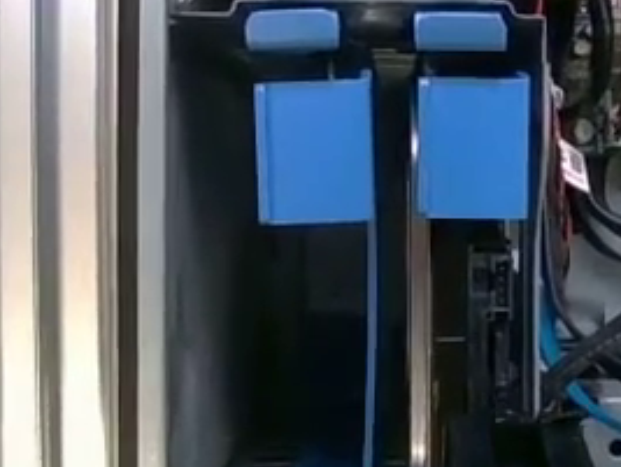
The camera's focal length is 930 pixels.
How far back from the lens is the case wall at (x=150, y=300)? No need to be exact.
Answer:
16 cm
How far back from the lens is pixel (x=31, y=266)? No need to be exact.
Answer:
33 cm
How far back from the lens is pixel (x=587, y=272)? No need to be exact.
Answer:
31 cm
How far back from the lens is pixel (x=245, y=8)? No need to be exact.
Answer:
17 cm
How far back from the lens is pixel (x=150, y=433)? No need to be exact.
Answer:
16 cm
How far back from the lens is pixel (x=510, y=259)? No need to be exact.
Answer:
17 cm
